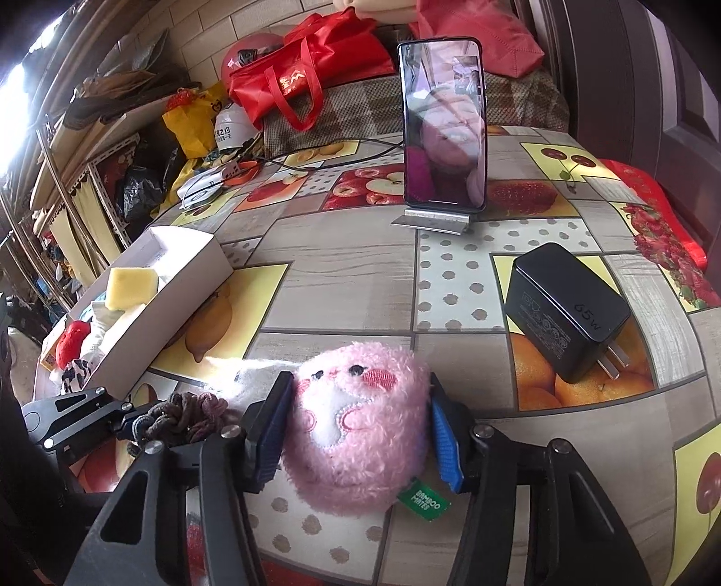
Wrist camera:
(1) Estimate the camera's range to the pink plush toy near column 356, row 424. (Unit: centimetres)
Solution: Around 8.3cm.
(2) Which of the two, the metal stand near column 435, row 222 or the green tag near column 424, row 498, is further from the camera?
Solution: The metal stand.
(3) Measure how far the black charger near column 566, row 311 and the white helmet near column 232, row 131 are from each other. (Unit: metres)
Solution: Around 0.911m.
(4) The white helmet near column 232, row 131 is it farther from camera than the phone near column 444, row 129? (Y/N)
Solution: Y.
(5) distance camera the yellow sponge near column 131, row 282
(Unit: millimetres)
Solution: Around 212mm.
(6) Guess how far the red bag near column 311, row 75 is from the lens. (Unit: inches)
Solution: Around 16.9in.
